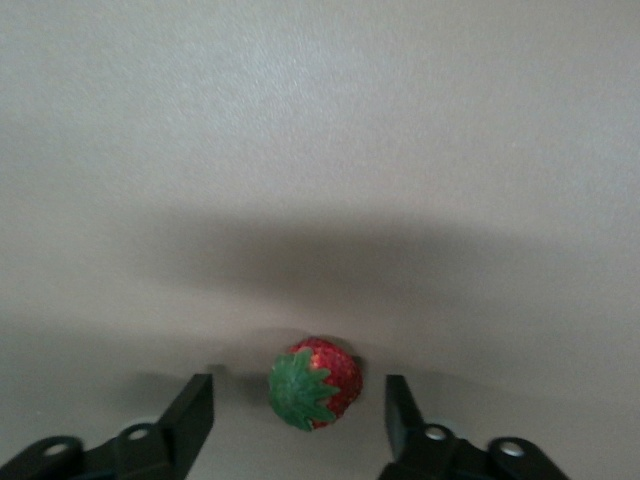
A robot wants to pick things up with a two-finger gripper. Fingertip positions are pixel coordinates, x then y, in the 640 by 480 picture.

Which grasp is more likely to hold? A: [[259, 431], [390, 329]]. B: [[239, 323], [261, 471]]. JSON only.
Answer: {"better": "A", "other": "slips"}

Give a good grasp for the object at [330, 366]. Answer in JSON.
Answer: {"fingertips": [[296, 298], [324, 437]]}

